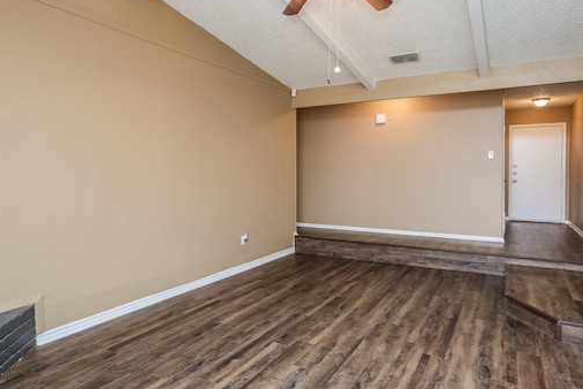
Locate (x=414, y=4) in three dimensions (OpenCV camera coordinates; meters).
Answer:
(1.16, -1.80, 3.29)

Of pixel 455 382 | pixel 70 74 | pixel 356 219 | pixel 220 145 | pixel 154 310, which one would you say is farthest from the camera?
pixel 356 219

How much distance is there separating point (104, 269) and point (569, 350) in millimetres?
3754

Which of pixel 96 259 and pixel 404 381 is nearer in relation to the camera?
pixel 404 381

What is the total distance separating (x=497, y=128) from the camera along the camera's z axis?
5060mm

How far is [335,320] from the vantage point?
327 cm

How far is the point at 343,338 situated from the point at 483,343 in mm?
1055

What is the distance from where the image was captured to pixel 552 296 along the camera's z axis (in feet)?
10.9

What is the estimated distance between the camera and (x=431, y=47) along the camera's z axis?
4004mm

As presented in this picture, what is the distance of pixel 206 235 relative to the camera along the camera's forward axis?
433 cm

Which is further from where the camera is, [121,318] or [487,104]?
[487,104]

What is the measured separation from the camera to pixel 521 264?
439 centimetres

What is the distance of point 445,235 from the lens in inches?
218

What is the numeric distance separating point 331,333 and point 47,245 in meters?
2.30

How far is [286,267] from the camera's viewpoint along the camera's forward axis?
5067mm

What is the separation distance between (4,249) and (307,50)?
348cm

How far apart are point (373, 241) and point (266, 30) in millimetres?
3290

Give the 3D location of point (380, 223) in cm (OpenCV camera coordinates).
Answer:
(150, 48, 605)

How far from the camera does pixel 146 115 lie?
358 centimetres

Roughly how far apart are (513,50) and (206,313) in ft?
13.7

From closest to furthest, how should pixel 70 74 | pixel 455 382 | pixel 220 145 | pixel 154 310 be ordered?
1. pixel 455 382
2. pixel 70 74
3. pixel 154 310
4. pixel 220 145

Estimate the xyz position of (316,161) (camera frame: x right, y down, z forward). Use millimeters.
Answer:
(461, -606, 6613)

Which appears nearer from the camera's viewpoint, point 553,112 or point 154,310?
point 154,310
